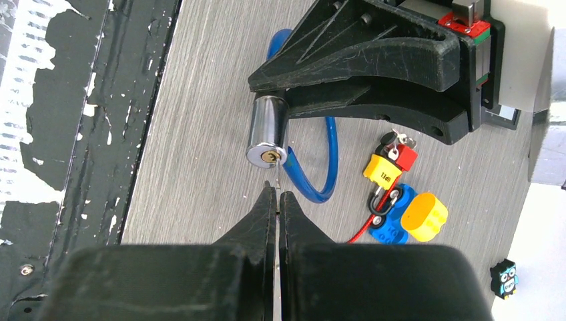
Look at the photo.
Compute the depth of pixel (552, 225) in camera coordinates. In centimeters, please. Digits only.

55.5

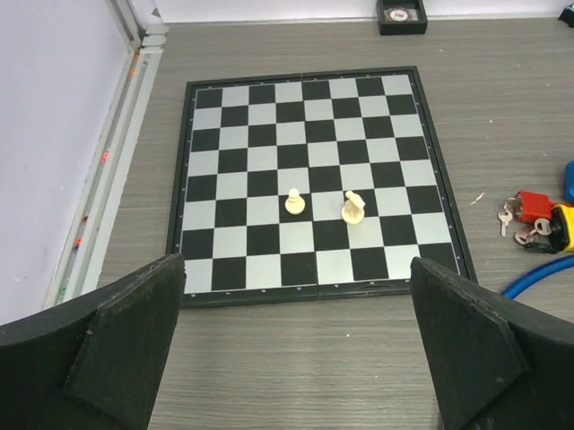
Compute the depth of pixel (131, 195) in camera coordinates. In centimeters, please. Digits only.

47.7

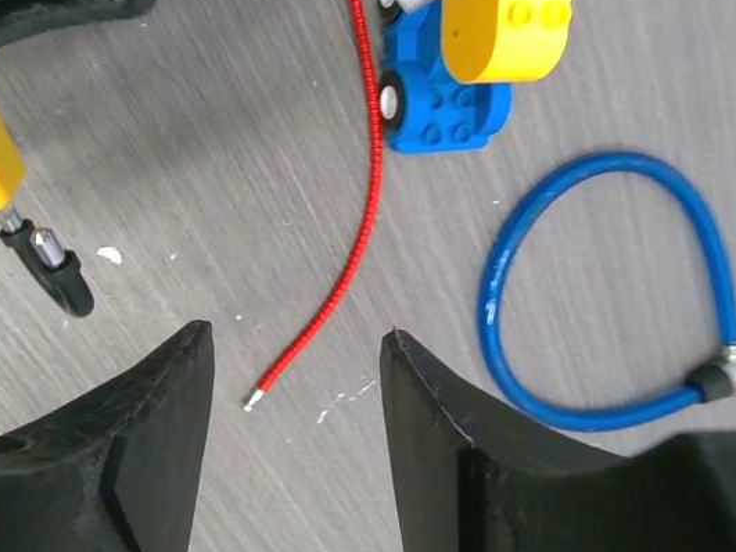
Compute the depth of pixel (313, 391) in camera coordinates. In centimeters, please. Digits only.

32.1

